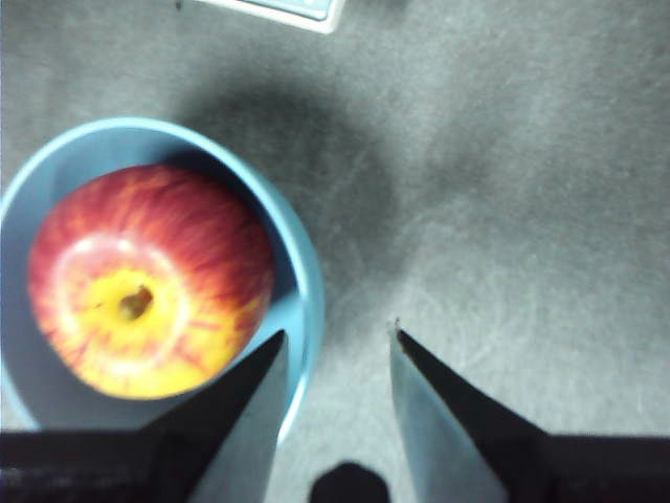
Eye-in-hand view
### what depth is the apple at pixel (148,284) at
around 0.136 meters

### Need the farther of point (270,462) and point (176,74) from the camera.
point (176,74)

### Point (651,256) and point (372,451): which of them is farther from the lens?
point (372,451)

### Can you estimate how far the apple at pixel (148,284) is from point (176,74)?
around 0.101 meters

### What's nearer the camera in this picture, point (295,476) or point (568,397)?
point (568,397)

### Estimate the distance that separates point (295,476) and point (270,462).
around 0.105 meters

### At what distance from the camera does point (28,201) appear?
around 0.161 meters

